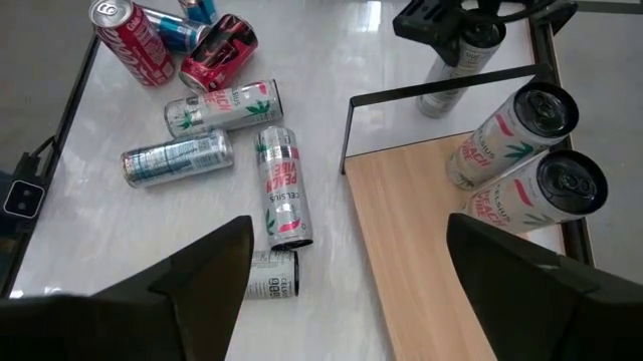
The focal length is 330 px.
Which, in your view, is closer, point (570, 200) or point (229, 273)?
point (229, 273)

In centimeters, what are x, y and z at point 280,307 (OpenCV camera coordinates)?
(-4.9, 16.1, 41.3)

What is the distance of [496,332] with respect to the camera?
8.2 centimetres

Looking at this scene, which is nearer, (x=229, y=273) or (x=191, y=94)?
(x=229, y=273)

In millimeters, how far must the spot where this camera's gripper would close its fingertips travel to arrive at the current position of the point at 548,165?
232

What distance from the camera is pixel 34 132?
4.336ft

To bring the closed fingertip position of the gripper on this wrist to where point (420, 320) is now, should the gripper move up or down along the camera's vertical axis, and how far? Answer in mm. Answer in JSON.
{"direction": "down", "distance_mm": 139}

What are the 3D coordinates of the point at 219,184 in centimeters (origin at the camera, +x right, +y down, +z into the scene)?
(-14.3, 0.4, 46.5)

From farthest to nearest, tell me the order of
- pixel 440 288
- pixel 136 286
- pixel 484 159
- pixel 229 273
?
1. pixel 440 288
2. pixel 484 159
3. pixel 229 273
4. pixel 136 286

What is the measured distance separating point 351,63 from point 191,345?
522mm

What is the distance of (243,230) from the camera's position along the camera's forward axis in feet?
0.303

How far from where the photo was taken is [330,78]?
521 mm

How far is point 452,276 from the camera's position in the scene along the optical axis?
1.248ft

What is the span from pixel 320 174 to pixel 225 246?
0.391 metres

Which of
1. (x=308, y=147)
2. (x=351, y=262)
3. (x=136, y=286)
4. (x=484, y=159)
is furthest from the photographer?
(x=308, y=147)

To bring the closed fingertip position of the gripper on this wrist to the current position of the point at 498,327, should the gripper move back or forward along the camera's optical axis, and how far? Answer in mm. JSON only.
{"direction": "back", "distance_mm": 28}

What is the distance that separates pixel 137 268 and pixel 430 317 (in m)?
0.374

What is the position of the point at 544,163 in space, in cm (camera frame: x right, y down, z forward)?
(18.1, -1.4, 26.0)

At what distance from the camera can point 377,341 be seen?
0.400 metres

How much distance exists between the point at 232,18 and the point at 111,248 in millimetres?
365

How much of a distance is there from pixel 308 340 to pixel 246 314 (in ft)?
0.278

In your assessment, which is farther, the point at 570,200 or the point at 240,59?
the point at 240,59

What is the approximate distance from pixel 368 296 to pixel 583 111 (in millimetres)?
1578

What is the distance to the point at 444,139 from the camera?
0.435 meters

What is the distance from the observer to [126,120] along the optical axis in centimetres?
49.8

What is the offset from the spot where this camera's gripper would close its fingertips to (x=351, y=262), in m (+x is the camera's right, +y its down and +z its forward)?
(0.031, 0.089, 0.321)

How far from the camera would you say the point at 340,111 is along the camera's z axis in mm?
502
